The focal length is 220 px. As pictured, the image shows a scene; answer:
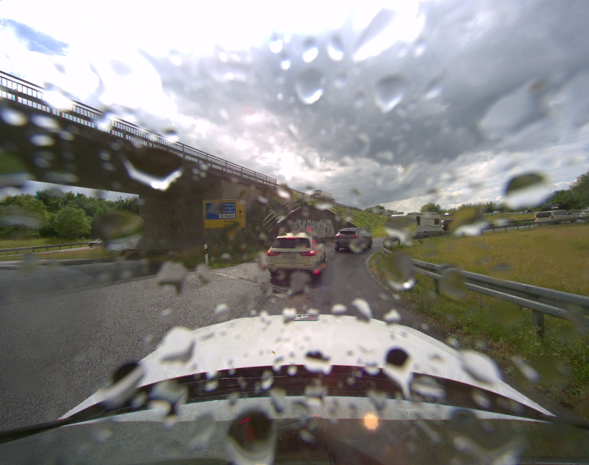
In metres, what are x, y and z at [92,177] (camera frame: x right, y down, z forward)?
(-13.22, -3.41, 14.16)

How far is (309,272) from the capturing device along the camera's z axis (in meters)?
7.34

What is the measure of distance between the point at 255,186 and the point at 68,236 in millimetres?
47083

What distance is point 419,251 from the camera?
13.8 metres

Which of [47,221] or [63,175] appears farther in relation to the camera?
[47,221]

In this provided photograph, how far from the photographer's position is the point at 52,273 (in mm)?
9496

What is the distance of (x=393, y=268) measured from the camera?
7664 mm

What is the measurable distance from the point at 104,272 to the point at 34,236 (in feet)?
174

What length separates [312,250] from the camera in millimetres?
6918

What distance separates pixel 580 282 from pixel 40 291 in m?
15.2

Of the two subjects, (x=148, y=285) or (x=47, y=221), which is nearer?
(x=148, y=285)

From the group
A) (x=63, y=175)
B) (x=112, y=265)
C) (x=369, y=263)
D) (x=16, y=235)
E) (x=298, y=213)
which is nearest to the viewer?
(x=369, y=263)

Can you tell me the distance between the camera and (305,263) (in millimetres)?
6893

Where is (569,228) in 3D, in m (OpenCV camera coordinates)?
(26.85, -0.27, 21.82)

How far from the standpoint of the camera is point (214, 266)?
1016 cm

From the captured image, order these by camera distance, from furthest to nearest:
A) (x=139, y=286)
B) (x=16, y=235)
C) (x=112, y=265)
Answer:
1. (x=16, y=235)
2. (x=112, y=265)
3. (x=139, y=286)

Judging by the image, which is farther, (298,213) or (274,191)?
(274,191)

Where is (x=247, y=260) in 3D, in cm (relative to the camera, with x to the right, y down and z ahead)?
(-269, 154, 1166)

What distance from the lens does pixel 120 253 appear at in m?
20.7

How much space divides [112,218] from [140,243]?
44544 mm

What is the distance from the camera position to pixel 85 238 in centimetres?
4936

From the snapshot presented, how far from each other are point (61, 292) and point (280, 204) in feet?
58.5

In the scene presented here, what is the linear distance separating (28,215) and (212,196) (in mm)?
50235
